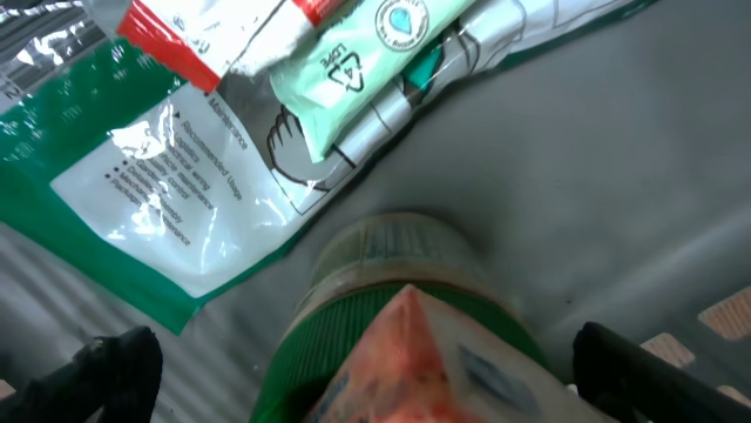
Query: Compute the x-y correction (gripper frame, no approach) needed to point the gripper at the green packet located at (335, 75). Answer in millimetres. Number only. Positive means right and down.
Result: [-10, -61]
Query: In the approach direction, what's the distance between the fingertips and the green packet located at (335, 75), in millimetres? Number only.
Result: 31
